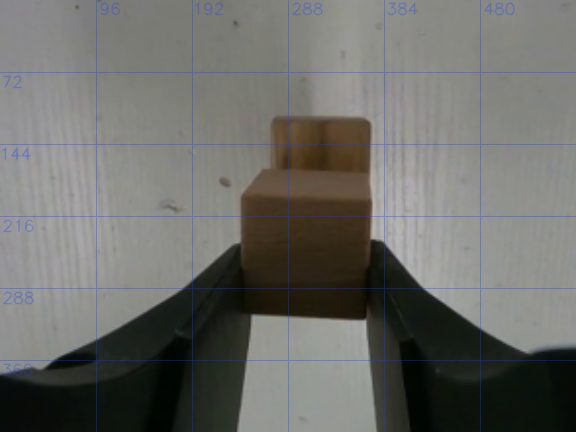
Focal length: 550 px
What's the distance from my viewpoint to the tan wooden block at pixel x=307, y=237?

That's 13.1 centimeters.

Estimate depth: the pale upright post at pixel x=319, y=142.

Close to 15.8 centimeters.

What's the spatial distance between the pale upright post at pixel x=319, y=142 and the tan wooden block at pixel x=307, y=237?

They're about 3.9 centimeters apart.

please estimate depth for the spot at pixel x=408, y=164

It's 24.9 centimeters away.

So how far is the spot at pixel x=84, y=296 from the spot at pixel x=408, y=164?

Roughly 16.6 centimeters in a straight line.

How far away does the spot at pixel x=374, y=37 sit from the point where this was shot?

The camera is 23.4 centimeters from the spot at pixel x=374, y=37.

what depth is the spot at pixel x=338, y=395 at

Around 28.2 centimeters.

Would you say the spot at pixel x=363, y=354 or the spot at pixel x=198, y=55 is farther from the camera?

Farther: the spot at pixel x=363, y=354

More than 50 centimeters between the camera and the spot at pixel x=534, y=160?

no

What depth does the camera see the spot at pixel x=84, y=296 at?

Somewhere near 26.9 centimeters.

